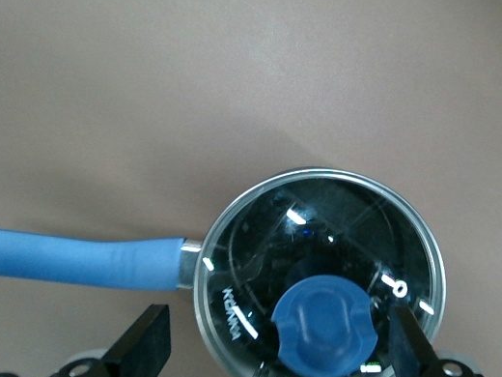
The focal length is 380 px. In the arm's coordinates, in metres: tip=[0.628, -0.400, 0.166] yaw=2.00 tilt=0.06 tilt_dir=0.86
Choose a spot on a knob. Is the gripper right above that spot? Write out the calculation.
Knob: at (320, 326)
Where the gripper would land: (287, 237)
Error right in the image ≈ 0.019 m
Error up in the image ≈ -0.032 m
Image right, in the arm's axes = (cos(yaw), sin(yaw)) = (cos(2.00), sin(2.00)) = (-0.416, 0.909)
Image up, in the arm's axes = (-sin(yaw), cos(yaw)) = (-0.909, -0.416)
Move = error right × image right + error up × image up = 0.019 × (-0.416, 0.909) + (-0.032) × (-0.909, -0.416) = (0.021, 0.031) m
Goal = tip + move = (0.628, -0.400) + (0.021, 0.031) = (0.649, -0.369) m
Distance to move = √(0.021² + 0.031²) = 0.037 m
Lined up (within 0.02 m)? 0.037 ≥ 0.02, so no
